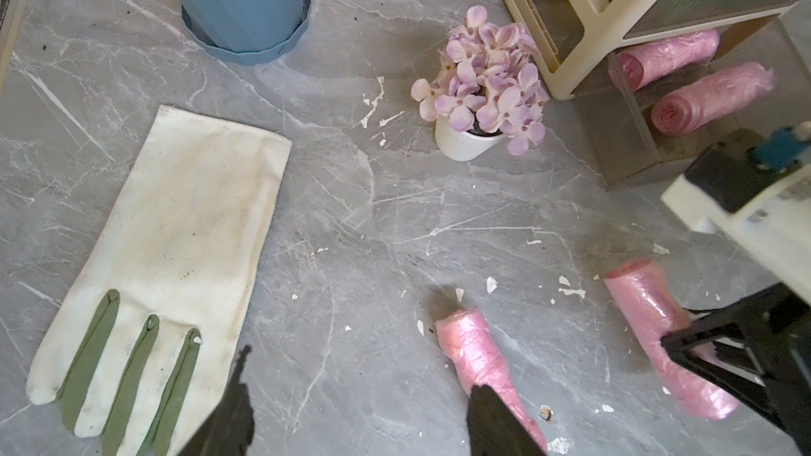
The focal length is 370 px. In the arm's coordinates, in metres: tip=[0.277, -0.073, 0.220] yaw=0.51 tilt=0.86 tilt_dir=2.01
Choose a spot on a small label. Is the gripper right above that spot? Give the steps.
Small label: pixel (795, 191)
Where the gripper would land: (336, 374)
Offset right in the picture ~ 0.211 m
Offset up in the picture ~ 0.077 m
Picture right, in the arm's axes = (cos(yaw), sin(yaw)) = (cos(0.51), sin(0.51)) = (0.873, 0.488)
Picture up, in the arm's axes = (-sin(yaw), cos(yaw)) = (-0.488, 0.873)
Move = offset right * picture right + offset up * picture up = 0.211 * (0.873, 0.488) + 0.077 * (-0.488, 0.873) = (0.147, 0.170) m
Target = tip + move = (0.277, -0.073) + (0.147, 0.170) = (0.424, 0.097) m
Length of the move = sqrt(0.147**2 + 0.170**2) = 0.225 m
Lined up (within 0.02 m)? 0.225 >= 0.02, so no
